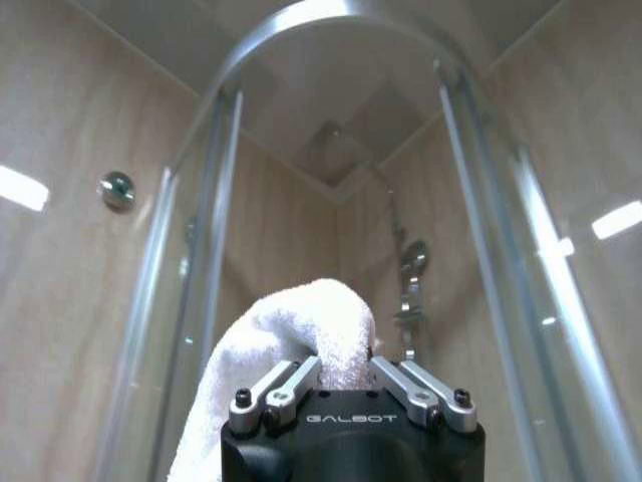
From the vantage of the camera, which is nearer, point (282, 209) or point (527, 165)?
point (527, 165)

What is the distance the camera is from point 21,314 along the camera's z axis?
0.768 metres

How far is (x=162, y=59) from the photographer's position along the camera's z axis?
1212mm

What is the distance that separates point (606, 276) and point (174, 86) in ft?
4.810

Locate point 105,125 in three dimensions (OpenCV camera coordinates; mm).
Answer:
(-697, -276, 1035)

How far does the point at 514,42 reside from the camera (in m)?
1.191

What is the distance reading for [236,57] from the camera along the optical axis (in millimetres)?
862

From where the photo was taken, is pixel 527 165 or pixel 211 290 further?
pixel 527 165

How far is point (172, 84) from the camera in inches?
49.74

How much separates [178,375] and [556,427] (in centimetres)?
60.2

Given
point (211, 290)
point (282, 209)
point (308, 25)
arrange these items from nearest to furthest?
point (211, 290) → point (308, 25) → point (282, 209)

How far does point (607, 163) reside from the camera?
88.5cm

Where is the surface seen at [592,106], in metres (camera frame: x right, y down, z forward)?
(0.780, -0.292, 0.951)

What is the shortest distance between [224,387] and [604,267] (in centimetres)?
99.0

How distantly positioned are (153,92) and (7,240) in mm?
595

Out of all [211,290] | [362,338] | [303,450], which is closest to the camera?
[303,450]

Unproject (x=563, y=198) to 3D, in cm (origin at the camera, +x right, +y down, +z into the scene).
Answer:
(69.2, -9.2, 94.4)

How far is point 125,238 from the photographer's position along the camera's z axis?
965 mm

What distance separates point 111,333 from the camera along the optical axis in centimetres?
87.6

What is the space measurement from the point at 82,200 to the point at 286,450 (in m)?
1.064

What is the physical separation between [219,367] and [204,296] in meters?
0.399

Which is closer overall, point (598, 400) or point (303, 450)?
point (303, 450)

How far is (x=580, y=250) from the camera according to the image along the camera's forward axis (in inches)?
34.48
